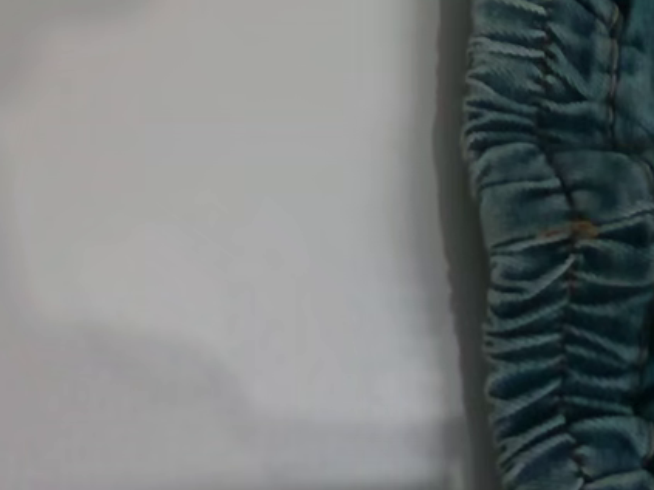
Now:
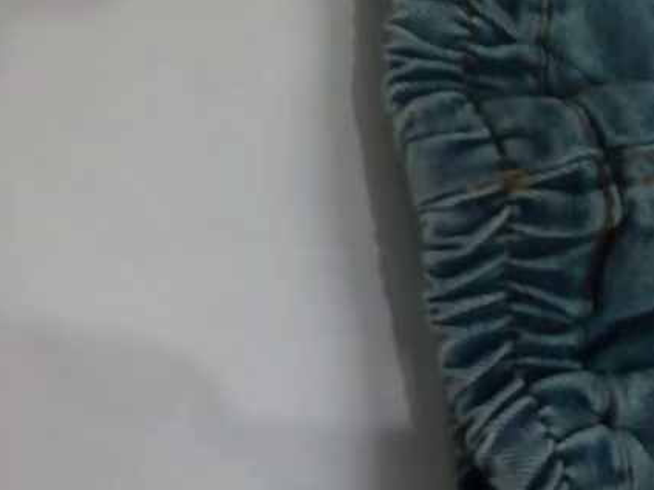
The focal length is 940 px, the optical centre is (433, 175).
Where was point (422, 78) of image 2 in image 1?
[498, 129]
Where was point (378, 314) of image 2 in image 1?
[445, 348]
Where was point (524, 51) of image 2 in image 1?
[594, 109]
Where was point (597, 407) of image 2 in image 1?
[642, 452]
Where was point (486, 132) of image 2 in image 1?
[557, 182]
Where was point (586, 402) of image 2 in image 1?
[630, 446]
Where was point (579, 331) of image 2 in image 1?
[632, 377]
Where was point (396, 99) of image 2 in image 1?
[474, 147]
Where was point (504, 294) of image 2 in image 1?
[560, 336]
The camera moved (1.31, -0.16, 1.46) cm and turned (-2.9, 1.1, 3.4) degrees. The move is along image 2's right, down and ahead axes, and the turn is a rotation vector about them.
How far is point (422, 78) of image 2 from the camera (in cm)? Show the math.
Same point in image 1: (498, 129)
Lens distortion: small
Without the rotation = (498, 129) rotated by (2.9, -1.1, -3.4) degrees = (476, 78)
Disparity in x = 476 − 422 = 54 px
Pixels from centre = 476 − 433 = 43 px
Depth = (focal length × move right − pixels from centre × move ahead) / disparity = (940 × 1.31 − 43 × 1.46) / 54 = (1231.4 − 62.78) / 54 = 1168.62 / 54 = 21.6 cm
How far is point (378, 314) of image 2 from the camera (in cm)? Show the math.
Same point in image 1: (445, 348)
Lens distortion: small
Without the rotation = (445, 348) rotated by (2.9, -1.1, -3.4) degrees = (436, 299)
Disparity in x = 436 − 378 = 58 px
Pixels from centre = 436 − 433 = 3 px
Depth = (focal length × move right − pixels from centre × move ahead) / disparity = (940 × 1.31 − 3 × 1.46) / 58 = (1231.4 − 4.38) / 58 = 1227.02 / 58 = 21.2 cm
